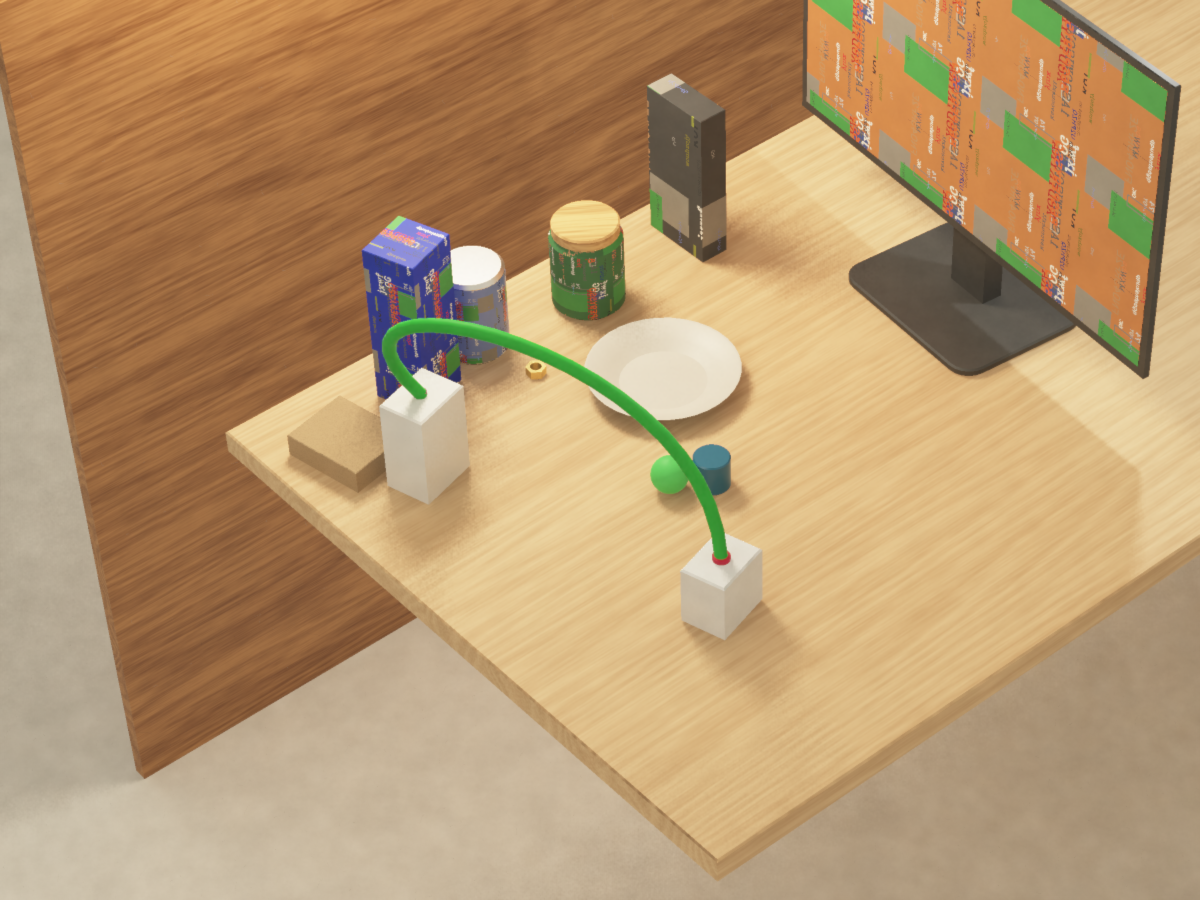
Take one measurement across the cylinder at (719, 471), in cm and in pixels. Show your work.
Physical size ≈ 5.0 cm
Edges: (704, 445), (729, 487)
Size in the image = √((729 - 704)² + (487 - 445)²) = 49 px
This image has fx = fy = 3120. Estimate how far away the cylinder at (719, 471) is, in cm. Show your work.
Distance = focal length × physical size / size in the image = 3120 × 5.0 / 49 = 318.4 cm
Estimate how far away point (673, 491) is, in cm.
316.1
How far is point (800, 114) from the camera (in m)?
4.193
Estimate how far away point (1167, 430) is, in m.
3.225
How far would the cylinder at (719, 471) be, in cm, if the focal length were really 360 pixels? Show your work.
Distance = focal length × physical size / size in the image = 360 × 5.0 / 49 = 36.7 cm
